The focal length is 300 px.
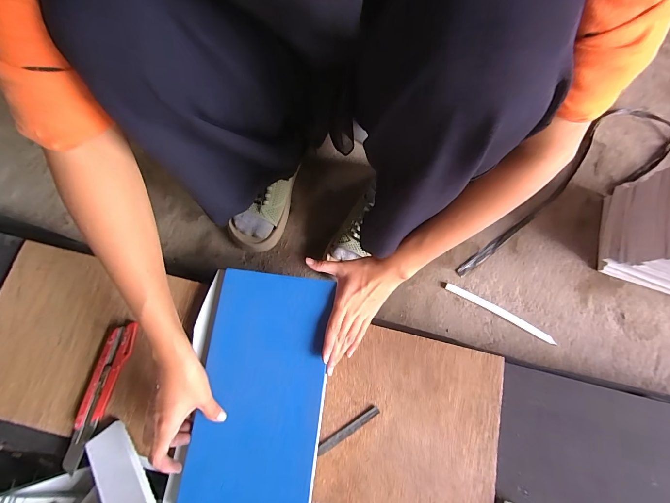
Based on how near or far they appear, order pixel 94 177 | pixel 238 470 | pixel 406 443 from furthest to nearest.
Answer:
pixel 406 443 > pixel 238 470 > pixel 94 177

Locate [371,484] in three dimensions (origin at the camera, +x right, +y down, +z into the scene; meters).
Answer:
(0.046, 0.290, 0.375)

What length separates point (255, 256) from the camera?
53.2 centimetres

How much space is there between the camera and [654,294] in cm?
52.3

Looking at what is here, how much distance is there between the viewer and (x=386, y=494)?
37.3 centimetres

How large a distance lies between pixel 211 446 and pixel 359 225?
352 millimetres

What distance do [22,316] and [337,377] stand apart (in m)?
0.439

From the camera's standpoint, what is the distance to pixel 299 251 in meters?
0.536

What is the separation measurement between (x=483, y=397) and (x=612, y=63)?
37.7 centimetres

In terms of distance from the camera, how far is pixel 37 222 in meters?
0.539

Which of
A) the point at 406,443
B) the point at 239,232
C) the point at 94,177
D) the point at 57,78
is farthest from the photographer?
the point at 239,232

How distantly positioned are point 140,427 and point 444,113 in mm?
487

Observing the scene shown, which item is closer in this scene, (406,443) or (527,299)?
(406,443)

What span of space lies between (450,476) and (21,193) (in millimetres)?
855

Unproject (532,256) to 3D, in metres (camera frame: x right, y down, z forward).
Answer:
(0.355, 0.009, 0.539)

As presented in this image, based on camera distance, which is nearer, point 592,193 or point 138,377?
point 138,377

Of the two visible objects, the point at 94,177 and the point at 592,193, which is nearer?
the point at 94,177

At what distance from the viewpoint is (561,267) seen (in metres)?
0.535

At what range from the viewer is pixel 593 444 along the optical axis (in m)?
0.405

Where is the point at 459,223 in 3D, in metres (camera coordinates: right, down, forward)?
(0.140, -0.032, 0.339)

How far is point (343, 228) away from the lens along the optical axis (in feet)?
1.660

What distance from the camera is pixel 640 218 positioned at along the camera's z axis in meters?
0.473

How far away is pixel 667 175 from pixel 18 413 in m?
0.970
